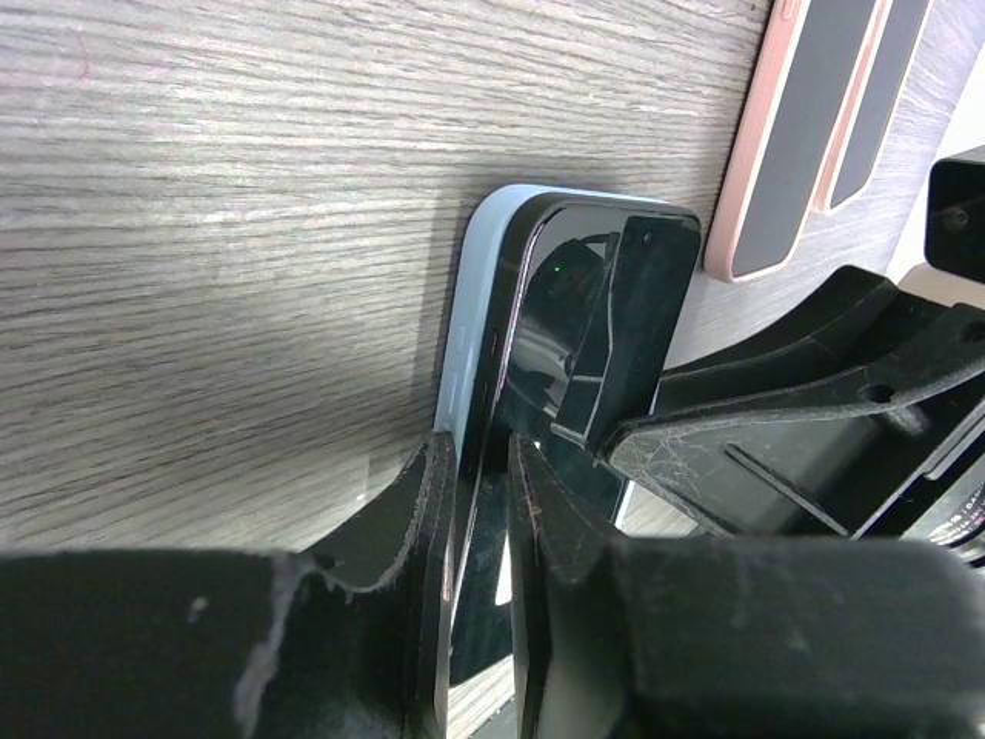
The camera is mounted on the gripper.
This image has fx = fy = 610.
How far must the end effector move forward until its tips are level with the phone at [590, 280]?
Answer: Around 1.1 inches to go.
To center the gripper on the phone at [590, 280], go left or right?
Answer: Pretty sure it's right.
